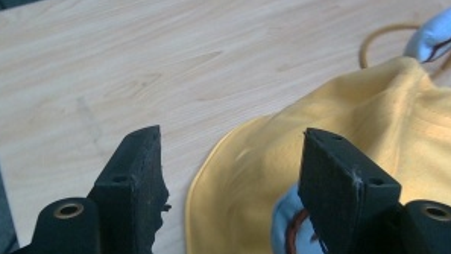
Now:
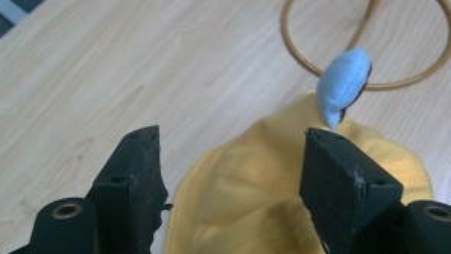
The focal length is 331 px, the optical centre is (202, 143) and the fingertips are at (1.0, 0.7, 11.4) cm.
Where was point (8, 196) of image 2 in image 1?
[69, 91]
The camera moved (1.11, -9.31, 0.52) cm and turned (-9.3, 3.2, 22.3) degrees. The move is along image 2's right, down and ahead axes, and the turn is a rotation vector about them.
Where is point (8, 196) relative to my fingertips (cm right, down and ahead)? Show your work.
Same point in image 1: (69, 91)
Lens distortion: small
Corrected for the turn = (69, 91) rotated by (9.3, -3.2, -22.3) degrees = (22, 95)
Shift in y = 95 - 196 = -101 px
Pixels from centre = 95 - 143 = -48 px
Depth = (focal length · move down - pixels from centre · move ahead) / shift = (331 · (-9.31) - (-48) · 0.52) / (-101) = (-3081.61 - (-24.96)) / (-101) = -3056.65 / (-101) = 30.3 cm
Right of the camera = (x - centre x) · depth / focal length = (8 - 202) · 30.3 / 331 = -17.8 cm
Down from the camera = (y - centre y) · depth / focal length = (196 - 143) · 30.3 / 331 = 4.9 cm
Offset = (right, down, depth) - fingertips = (-17.8, 4.9, 30.3) - (1.0, 0.7, 11.4) = (-18.8, 4.2, 18.9) cm
Between the fingers? no
